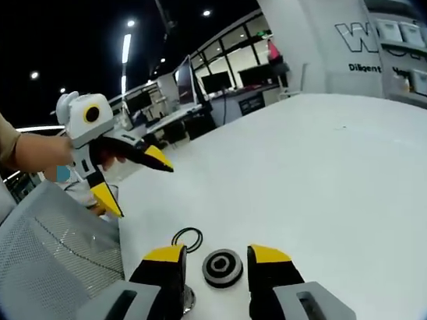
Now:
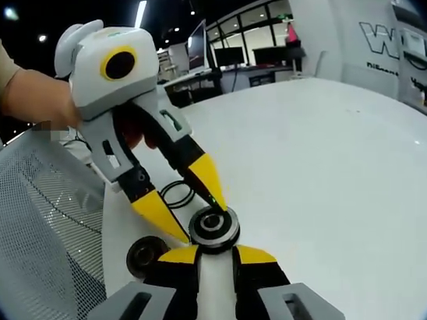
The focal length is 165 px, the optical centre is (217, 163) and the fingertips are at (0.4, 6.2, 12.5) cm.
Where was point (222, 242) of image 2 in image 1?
[229, 280]
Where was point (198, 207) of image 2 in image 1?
[207, 252]
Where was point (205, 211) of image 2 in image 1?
[214, 254]
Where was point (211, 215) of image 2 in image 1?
[219, 257]
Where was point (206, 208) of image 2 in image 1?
[214, 252]
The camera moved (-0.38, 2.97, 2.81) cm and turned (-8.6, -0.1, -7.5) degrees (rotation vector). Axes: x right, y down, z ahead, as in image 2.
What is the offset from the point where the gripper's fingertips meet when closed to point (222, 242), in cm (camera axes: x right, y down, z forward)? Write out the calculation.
Match in image 1: (229, 280)
Lens distortion: too large to triangulate
Depth ≈ 11.4 cm
Right of the camera ≈ 0.4 cm
Down from the camera ≈ 5.9 cm
Offset = (right, down, depth) − fingertips = (0.4, 5.9, 11.4) − (0.4, 6.2, 12.5) = (0.0, -0.3, -1.1) cm
Would closing now pinch that exact spot? yes
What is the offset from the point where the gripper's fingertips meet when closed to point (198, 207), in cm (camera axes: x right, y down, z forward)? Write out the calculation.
Match in image 1: (207, 252)
Lens distortion: too large to triangulate
Depth ≈ 17.0 cm
Right of the camera = (x − centre x) × depth ÷ focal length = (198 − 217) × 17.0 ÷ 165 = -2.0 cm
Down from the camera = (y − centre y) × depth ÷ focal length = (207 − 163) × 17.0 ÷ 165 = 4.5 cm
Offset = (right, down, depth) − fingertips = (-2.0, 4.5, 17.0) − (0.4, 6.2, 12.5) = (-2.4, -1.7, 4.5) cm
Would closing now pinch that exact spot? no
